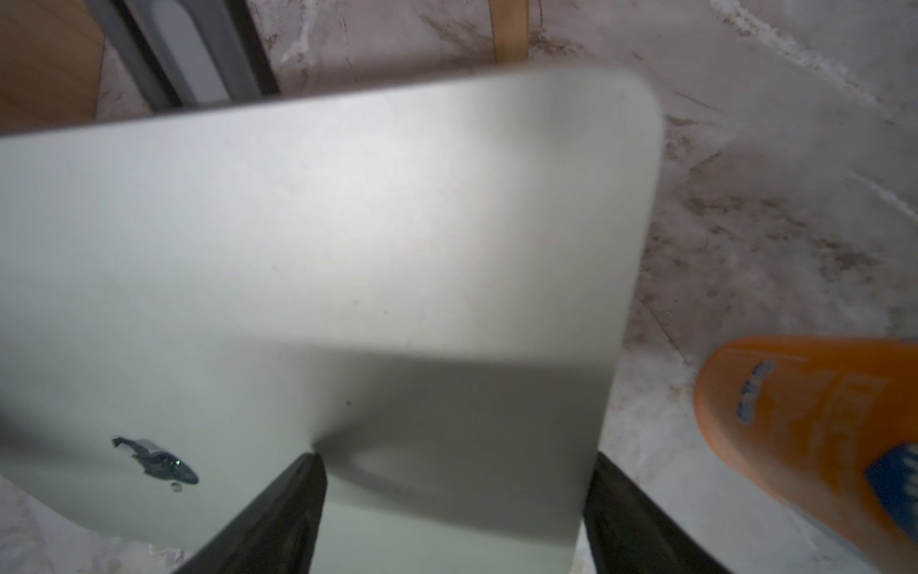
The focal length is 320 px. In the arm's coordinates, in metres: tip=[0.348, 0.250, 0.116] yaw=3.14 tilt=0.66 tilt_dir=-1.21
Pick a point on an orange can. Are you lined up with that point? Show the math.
Orange can: pixel (808, 405)
Going straight down, the gripper lands at: (499, 403)
Error right in the picture ≈ 0.105 m
Error up in the picture ≈ 0.017 m
Picture right, in the arm's axes = (cos(yaw), sin(yaw)) = (cos(3.14), sin(3.14)) = (-1.000, 0.002)
Picture up, in the arm's axes = (-sin(yaw), cos(yaw)) = (-0.002, -1.000)
Move = error right × picture right + error up × picture up = 0.105 × (-1.000, 0.002) + 0.017 × (-0.002, -1.000) = (-0.105, -0.017) m
Target = tip + move = (0.348, 0.250) + (-0.105, -0.017) = (0.243, 0.233) m
Distance to move = √((-0.105)² + (-0.017)²) = 0.106 m
Lined up (within 0.02 m)? 0.106 ≥ 0.02, so no
